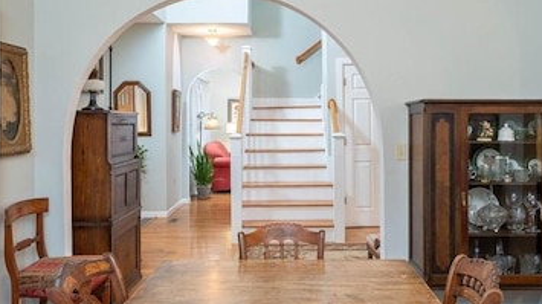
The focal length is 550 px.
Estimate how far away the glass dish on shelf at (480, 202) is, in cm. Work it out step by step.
Edges: (479, 186), (479, 226)
Actual size: about 24.9 cm
Size in the image = 226 - 186 = 40 px
Depth = focal length * actual size / size in the image = 550 * 24.9 / 40 = 342.4 cm
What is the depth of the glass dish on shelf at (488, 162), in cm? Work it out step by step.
Edges: (487, 147), (487, 181)
Actual size: about 21.3 cm
Size in the image = 181 - 147 = 34 px
Depth = focal length * actual size / size in the image = 550 * 21.3 / 34 = 344.6 cm
